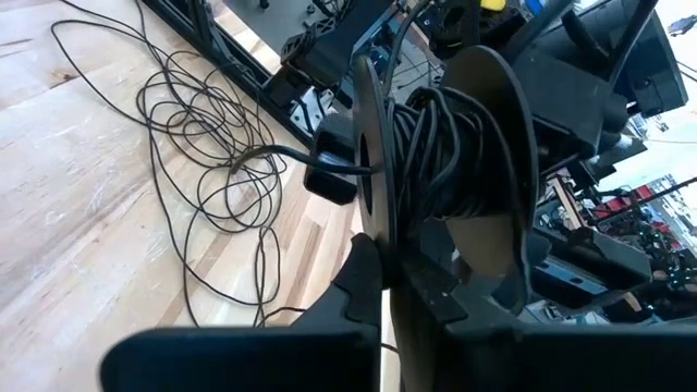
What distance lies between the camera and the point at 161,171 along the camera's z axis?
39.5 cm

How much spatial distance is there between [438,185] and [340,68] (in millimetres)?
448

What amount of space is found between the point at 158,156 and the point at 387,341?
0.389 m

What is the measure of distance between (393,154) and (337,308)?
53 millimetres

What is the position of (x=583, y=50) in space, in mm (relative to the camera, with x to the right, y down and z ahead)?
(131, -79, 193)

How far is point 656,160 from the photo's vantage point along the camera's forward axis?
3.192 m

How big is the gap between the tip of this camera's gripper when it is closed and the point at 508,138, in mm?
53

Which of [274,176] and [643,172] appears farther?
[643,172]

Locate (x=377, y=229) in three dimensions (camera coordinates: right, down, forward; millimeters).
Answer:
(9, 11, 103)

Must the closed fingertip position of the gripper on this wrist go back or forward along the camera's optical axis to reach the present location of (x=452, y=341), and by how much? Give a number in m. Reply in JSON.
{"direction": "back", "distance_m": 0.055}

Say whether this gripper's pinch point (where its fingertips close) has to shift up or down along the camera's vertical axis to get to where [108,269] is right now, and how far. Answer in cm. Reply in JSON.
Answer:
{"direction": "down", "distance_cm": 4.9}

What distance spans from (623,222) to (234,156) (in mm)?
3704

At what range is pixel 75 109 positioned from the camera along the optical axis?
1.186 ft

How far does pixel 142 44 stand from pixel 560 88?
1.692ft

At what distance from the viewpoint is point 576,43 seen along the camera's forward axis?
0.195 meters

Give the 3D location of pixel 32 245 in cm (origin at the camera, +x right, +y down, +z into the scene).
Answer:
(-25.2, 4.2, 27.9)

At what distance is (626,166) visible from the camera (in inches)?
130.65

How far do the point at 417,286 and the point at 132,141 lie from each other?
413mm

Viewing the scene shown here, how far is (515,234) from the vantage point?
0.349ft

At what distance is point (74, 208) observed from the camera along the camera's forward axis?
313 mm

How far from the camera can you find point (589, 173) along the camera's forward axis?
10.307 ft

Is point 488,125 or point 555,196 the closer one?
point 488,125

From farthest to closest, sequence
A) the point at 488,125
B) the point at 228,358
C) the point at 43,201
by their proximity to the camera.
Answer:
the point at 43,201
the point at 488,125
the point at 228,358

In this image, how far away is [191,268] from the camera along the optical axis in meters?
0.361

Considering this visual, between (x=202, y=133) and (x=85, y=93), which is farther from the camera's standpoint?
(x=202, y=133)

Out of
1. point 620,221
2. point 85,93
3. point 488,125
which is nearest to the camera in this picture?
point 488,125

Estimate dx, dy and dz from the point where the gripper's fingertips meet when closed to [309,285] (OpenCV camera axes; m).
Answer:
(-0.059, 0.103, 0.353)
